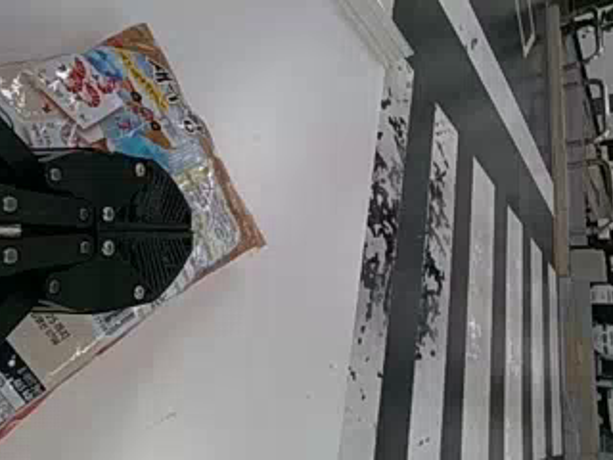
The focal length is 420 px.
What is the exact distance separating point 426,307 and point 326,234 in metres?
2.04

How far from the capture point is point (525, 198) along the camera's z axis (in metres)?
4.47

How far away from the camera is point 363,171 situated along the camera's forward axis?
519mm

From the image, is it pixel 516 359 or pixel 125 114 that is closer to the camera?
pixel 125 114

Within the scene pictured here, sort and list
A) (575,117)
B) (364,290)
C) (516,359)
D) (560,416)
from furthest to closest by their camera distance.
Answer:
1. (575,117)
2. (560,416)
3. (516,359)
4. (364,290)

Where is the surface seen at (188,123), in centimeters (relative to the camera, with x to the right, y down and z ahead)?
(-7.3, -6.7, 26.2)

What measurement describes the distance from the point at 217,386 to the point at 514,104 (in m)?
4.94

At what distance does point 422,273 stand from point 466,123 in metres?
1.45

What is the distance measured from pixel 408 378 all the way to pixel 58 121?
85.27 inches

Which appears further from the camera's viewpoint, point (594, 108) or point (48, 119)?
point (594, 108)

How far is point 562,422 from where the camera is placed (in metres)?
4.90

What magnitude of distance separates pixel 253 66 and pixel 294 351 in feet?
0.89

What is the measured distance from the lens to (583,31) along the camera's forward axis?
24.526 ft

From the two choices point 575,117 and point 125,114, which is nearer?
point 125,114

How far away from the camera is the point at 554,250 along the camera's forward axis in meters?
5.46

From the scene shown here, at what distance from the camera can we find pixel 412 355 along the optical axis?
2165 mm

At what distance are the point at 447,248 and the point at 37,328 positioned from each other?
8.711ft

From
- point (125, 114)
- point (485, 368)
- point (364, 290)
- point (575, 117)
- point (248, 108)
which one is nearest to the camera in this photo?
point (125, 114)

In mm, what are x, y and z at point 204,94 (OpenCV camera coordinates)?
(-84, -111, 343)

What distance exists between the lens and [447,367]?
2.48m

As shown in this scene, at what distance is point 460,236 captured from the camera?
2.84 m

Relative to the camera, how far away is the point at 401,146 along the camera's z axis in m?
2.27

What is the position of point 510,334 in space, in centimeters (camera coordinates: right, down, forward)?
(177.7, 91.0, 354.9)
